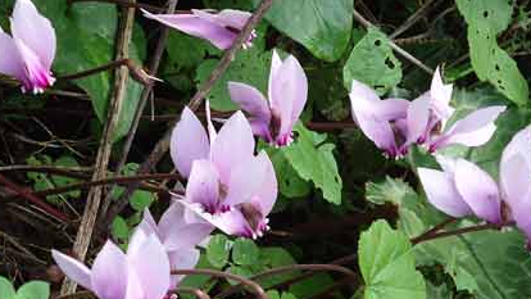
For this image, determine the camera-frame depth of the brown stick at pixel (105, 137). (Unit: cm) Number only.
37.3

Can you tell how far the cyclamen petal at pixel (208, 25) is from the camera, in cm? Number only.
34.7

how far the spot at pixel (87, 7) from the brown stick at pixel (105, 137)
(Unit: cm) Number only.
4.1

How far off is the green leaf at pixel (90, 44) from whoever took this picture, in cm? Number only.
39.0

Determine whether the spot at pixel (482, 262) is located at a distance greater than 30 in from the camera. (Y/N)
N

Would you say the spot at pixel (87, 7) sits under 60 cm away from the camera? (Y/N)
Y

